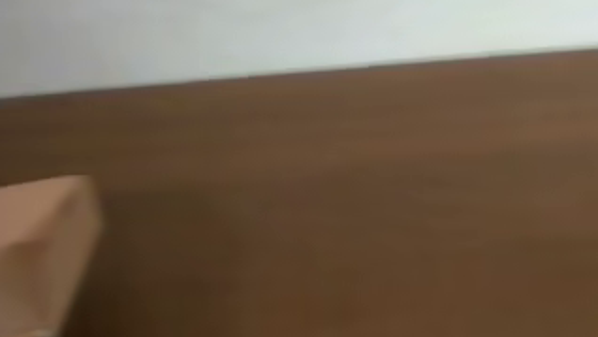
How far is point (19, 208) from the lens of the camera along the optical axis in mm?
426

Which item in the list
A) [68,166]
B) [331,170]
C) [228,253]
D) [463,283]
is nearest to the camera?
[463,283]

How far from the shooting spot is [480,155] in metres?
0.521

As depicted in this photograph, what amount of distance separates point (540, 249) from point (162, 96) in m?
0.387

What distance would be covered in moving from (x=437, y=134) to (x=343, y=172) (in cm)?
9.8

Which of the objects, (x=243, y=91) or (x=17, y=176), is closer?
(x=17, y=176)

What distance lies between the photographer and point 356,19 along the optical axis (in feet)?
1.994

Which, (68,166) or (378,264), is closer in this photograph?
(378,264)

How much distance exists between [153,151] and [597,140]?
39.9 cm

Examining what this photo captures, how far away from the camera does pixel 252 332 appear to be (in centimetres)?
41.7

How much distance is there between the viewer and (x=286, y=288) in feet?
1.443

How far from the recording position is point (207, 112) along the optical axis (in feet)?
1.967

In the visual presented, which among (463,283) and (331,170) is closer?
(463,283)

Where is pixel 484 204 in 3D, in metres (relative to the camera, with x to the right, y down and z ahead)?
(0.150, 0.029, 0.480)

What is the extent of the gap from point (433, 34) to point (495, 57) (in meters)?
0.073

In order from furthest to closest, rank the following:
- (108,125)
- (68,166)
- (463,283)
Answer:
(108,125), (68,166), (463,283)

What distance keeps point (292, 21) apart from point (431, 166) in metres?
0.208

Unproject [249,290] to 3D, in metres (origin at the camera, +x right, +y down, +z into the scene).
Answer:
(-0.034, 0.086, 0.442)

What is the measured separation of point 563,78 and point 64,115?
0.494m

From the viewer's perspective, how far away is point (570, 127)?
538mm

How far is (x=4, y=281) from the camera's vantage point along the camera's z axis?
0.418 m

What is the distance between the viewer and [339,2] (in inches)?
23.40

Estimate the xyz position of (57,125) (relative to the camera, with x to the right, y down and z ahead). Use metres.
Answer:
(-0.225, -0.041, 0.604)
